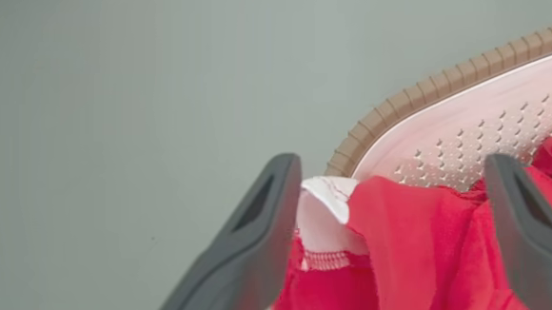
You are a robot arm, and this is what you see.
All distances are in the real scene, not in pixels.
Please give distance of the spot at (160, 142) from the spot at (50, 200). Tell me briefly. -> Just about 0.104 m.
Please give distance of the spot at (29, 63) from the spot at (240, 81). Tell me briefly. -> Just about 0.222 m.
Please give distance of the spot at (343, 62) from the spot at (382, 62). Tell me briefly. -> Just about 0.035 m.
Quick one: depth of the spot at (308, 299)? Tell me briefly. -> 0.154 m.
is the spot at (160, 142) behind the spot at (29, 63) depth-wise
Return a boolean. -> False
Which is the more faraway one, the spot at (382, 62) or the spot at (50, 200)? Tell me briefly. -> Looks like the spot at (50, 200).
